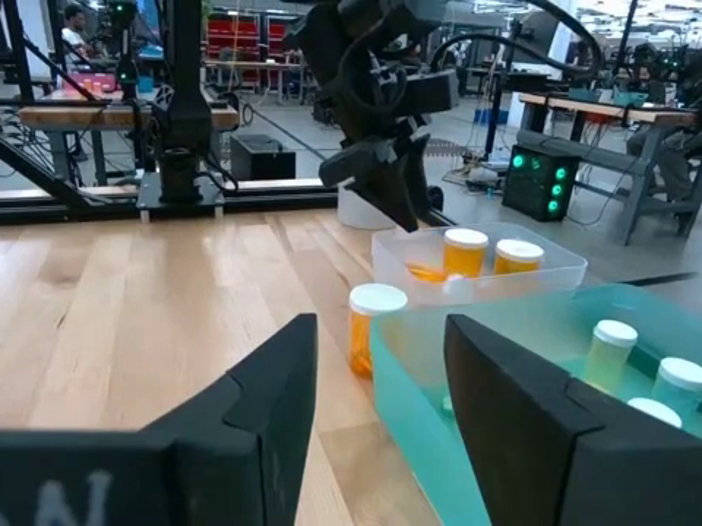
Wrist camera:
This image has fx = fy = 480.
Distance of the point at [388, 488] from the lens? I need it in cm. 30.2 centimetres
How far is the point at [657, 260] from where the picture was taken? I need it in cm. 290.8 centimetres
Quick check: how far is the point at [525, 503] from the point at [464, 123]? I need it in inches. 219.7 inches
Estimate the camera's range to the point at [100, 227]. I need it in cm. 67.0 centimetres
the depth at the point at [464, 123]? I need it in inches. 207.8 inches
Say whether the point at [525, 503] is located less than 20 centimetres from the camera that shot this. Yes
